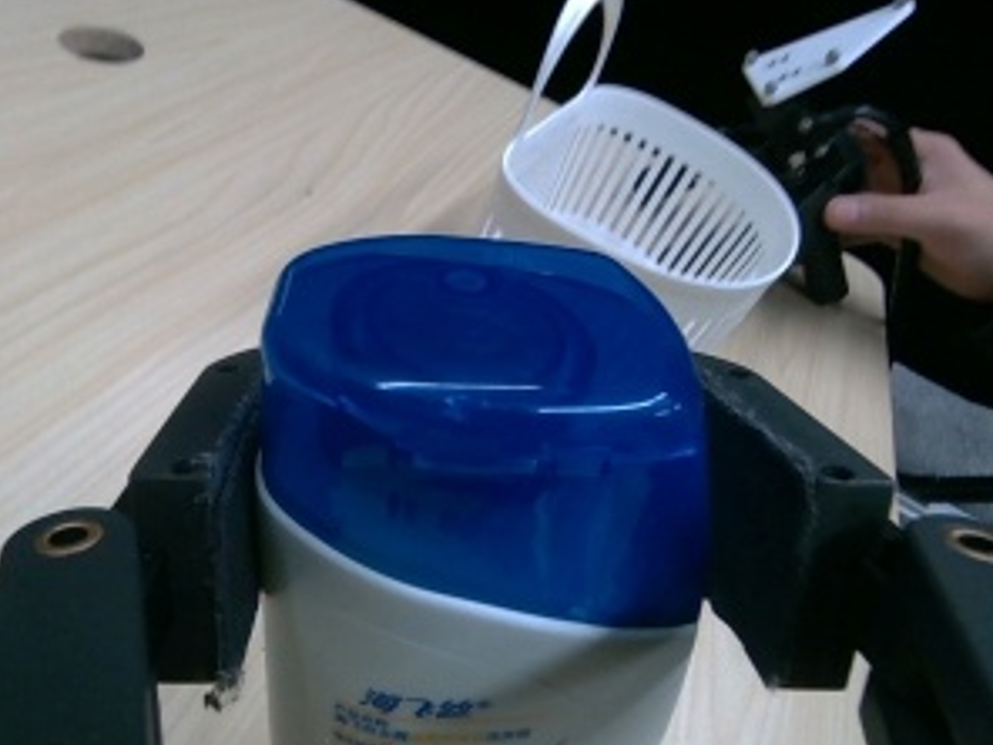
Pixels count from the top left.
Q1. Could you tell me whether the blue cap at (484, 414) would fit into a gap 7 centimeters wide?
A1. Yes

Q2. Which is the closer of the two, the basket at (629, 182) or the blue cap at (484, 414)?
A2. The blue cap is closer.

